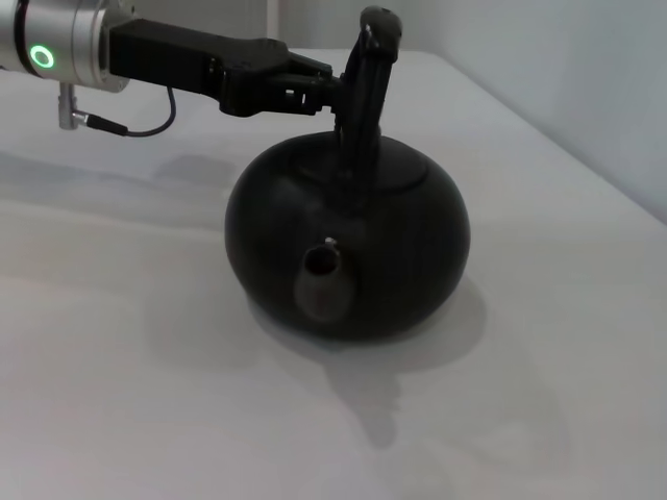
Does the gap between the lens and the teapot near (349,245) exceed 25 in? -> No.
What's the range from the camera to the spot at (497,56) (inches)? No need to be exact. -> Around 27 in.
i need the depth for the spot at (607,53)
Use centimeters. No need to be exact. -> I'd estimate 54 cm.
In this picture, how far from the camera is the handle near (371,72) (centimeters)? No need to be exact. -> Roughly 27 cm.
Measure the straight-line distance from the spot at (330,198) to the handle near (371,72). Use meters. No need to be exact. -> roughly 0.06 m
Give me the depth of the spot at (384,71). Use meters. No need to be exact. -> Around 0.27 m.
